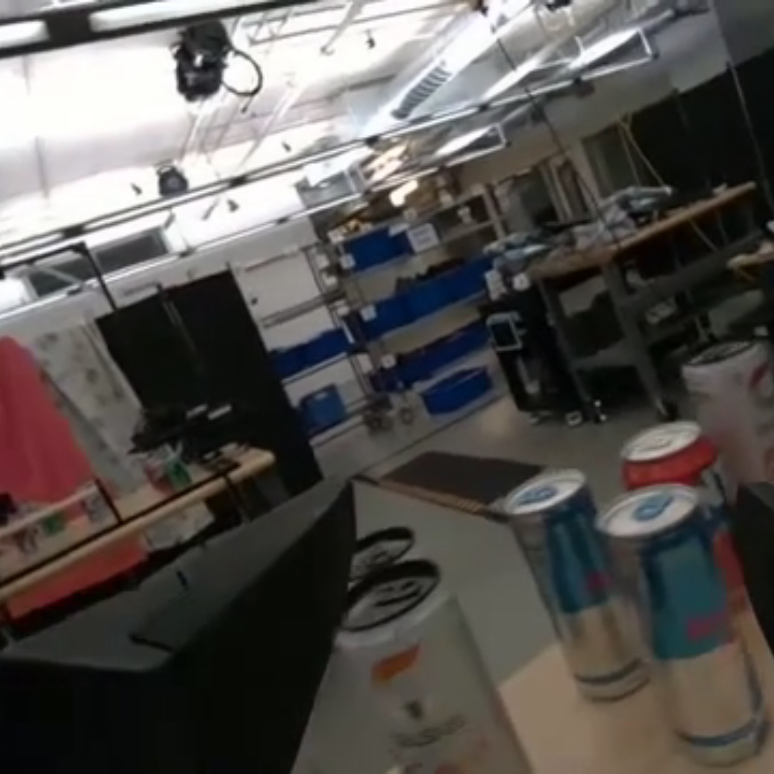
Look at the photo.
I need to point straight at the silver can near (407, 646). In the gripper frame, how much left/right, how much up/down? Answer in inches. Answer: 1.8 inches left and 5.8 inches down
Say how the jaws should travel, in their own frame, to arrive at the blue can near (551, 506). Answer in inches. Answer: 1.0 inches right, 5.7 inches down and 10.3 inches forward
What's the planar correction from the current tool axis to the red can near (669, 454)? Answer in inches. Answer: 4.0 inches right and 5.2 inches down
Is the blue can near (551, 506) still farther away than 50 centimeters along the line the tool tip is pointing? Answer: no
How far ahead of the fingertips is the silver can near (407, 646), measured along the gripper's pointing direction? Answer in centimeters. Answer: 14.5 centimeters
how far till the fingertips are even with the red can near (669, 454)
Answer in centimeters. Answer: 30.8 centimeters
